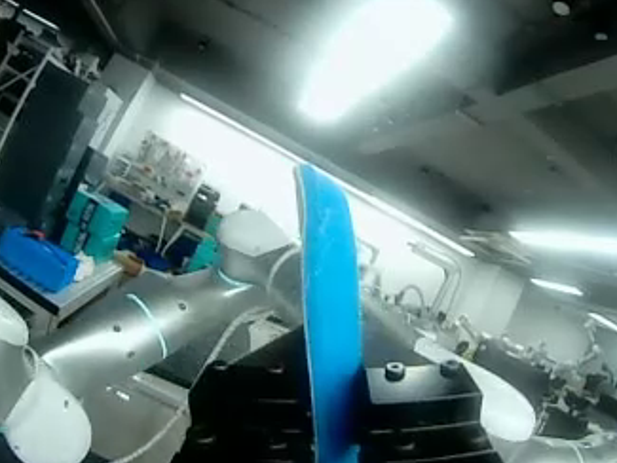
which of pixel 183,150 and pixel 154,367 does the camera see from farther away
pixel 183,150
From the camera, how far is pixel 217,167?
4.77 m
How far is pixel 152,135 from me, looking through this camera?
4.59 m
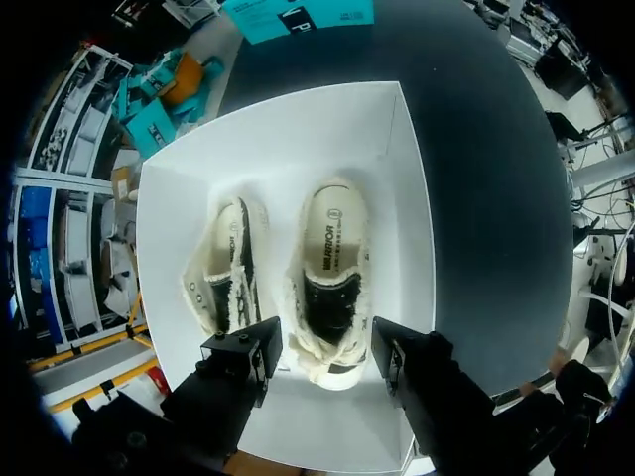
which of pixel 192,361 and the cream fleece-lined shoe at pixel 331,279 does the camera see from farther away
pixel 192,361
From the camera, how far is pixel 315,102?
0.14 m
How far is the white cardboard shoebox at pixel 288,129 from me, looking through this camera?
0.19 m
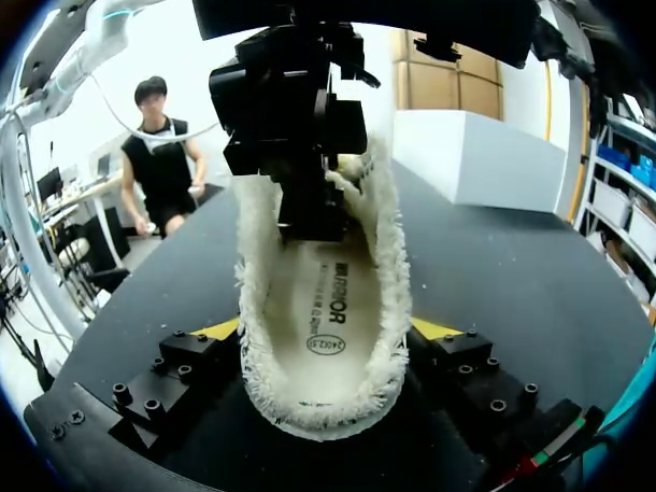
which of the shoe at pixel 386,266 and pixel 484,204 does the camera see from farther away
pixel 484,204
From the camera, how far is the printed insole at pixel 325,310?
0.11 m
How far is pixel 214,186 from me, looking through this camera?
1.21 m
